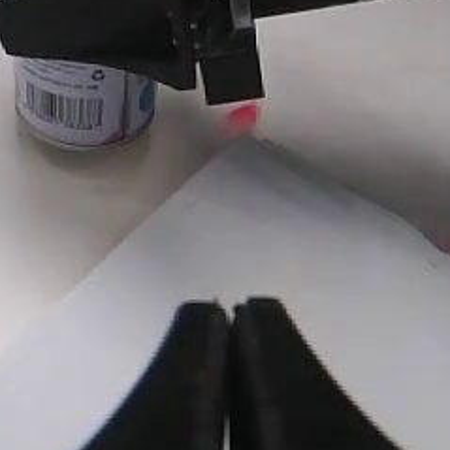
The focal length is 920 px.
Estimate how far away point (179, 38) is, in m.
0.330
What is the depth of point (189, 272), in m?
0.379
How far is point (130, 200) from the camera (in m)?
0.402
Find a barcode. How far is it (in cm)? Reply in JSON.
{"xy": [78, 113], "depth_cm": 38.4}
